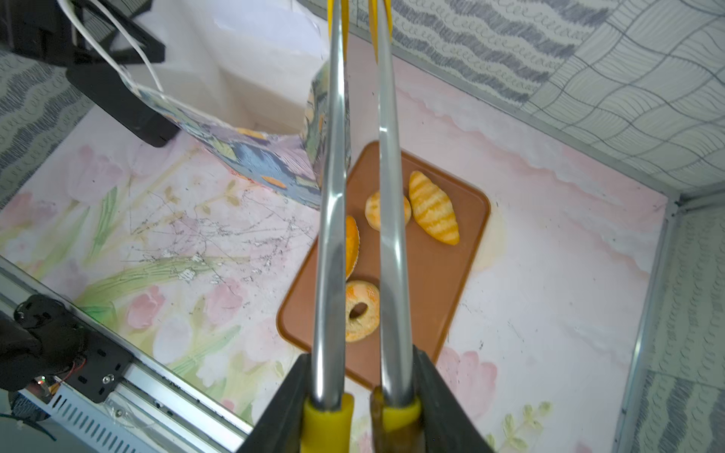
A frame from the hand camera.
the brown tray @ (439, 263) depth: 46.2 cm
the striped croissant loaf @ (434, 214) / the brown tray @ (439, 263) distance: 8.7 cm
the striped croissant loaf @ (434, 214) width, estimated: 6.8 cm
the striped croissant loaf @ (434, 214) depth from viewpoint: 43.7 cm
